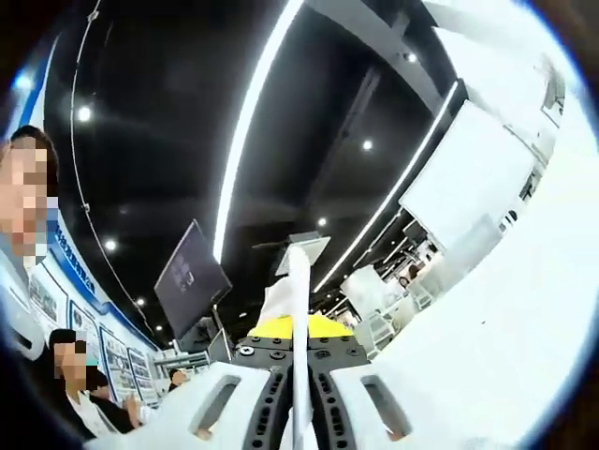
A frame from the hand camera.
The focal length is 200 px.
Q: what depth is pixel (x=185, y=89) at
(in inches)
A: ~51 inches
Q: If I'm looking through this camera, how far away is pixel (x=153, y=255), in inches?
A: ~92 inches
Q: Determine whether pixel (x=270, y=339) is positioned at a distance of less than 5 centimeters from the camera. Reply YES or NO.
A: NO
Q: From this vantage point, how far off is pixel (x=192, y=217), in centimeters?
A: ~233 centimeters
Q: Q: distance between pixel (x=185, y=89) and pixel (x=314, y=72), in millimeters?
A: ~1415 millimeters
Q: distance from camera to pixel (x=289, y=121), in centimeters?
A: ~212 centimeters
